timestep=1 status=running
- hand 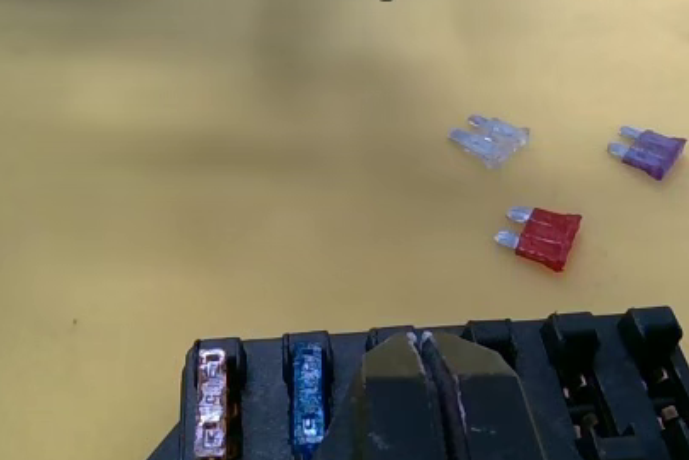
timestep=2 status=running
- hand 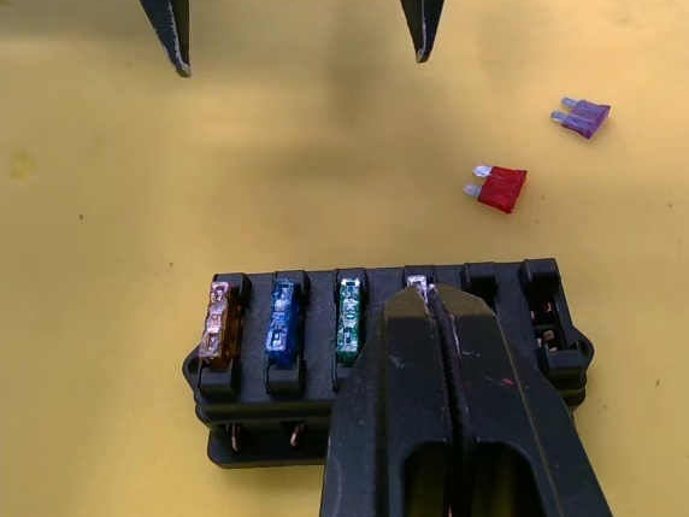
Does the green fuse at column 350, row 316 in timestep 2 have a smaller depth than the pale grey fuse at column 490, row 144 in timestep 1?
yes

